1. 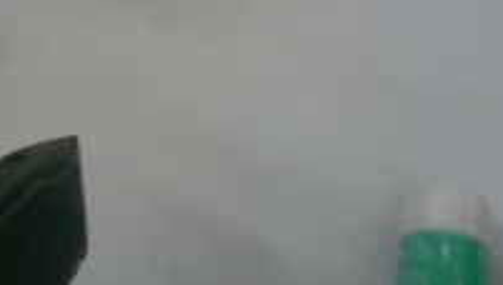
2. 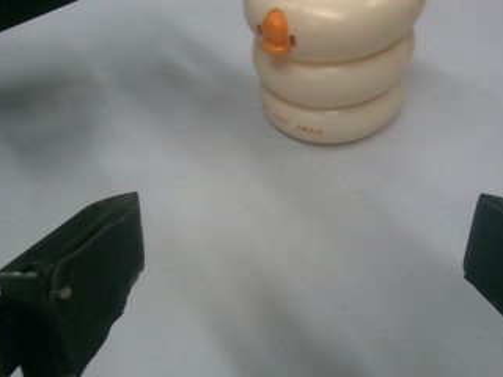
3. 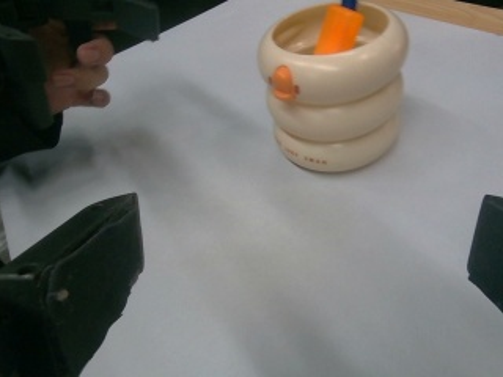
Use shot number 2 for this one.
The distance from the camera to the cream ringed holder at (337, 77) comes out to nineteen centimetres.
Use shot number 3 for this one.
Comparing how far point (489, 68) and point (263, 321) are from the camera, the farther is point (489, 68).
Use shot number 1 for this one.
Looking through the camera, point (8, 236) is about seven centimetres away.
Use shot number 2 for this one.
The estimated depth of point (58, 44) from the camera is thirty-nine centimetres.
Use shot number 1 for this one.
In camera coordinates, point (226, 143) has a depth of twenty centimetres.
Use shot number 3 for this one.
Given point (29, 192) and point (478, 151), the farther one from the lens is point (29, 192).
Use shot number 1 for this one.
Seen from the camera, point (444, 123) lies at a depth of nineteen centimetres.
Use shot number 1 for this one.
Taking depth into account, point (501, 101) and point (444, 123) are two centimetres apart.
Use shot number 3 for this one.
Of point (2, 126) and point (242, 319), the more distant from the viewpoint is point (2, 126).
